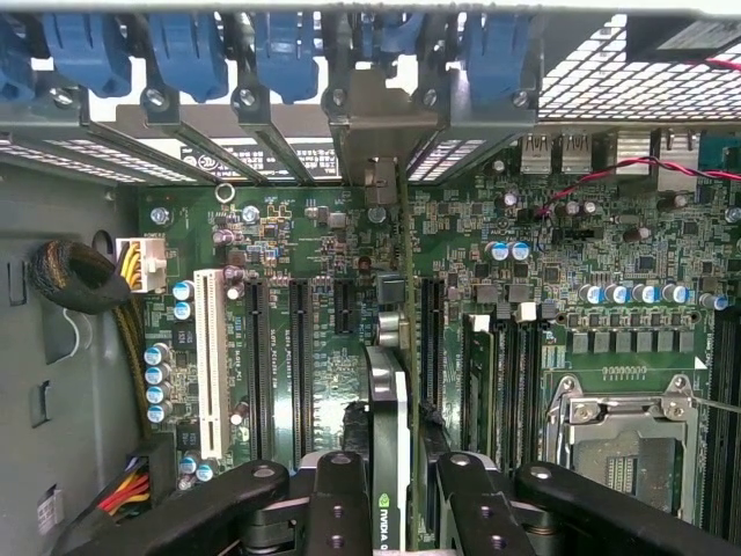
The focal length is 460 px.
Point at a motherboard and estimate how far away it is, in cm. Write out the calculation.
Location: (564, 321)
Edge pixels: (146, 304), (713, 343)
Size in pixels = sqrt((713 - 146)^2 + (343 - 304)^2) = 568 px
Actual size: about 27.4 cm
Distance from the camera = focal length * actual size / size in pixels = 460 * 27.4 / 568 = 22.2 cm
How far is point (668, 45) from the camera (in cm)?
7.9
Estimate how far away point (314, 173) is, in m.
0.188
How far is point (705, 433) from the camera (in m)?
0.225
